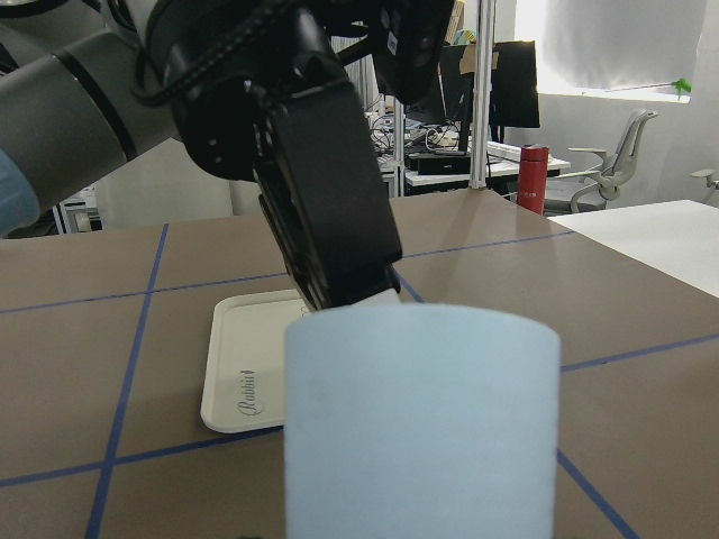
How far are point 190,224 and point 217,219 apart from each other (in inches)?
2.48

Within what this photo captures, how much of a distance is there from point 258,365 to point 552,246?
602 millimetres

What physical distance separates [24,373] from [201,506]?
13.94 inches

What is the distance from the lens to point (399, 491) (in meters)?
0.126

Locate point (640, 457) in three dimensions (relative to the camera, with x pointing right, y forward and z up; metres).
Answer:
(0.250, 0.463, -0.170)

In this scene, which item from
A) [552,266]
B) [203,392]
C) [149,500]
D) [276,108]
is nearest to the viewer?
[276,108]

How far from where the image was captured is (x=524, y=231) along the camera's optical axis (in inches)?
41.02

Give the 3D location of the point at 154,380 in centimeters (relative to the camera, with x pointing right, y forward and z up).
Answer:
(-24.3, 61.1, -13.2)

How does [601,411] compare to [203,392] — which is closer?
[601,411]

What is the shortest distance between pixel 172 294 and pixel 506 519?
0.788 m

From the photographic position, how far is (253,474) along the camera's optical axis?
1.526ft

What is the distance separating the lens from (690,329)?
0.662 metres

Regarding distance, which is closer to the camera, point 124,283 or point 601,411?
point 601,411

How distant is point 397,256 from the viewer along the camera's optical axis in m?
0.196

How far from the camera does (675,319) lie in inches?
27.10

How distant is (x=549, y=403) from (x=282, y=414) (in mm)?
430

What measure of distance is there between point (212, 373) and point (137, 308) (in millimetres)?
258

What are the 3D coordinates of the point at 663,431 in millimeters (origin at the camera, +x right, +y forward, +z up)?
(288, 492, -156)

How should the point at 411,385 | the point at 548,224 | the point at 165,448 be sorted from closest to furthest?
the point at 411,385, the point at 165,448, the point at 548,224

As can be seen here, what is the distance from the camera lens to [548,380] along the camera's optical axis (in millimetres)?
145

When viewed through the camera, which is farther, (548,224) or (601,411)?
(548,224)

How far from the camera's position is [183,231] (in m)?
1.143

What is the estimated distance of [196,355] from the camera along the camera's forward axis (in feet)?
2.172
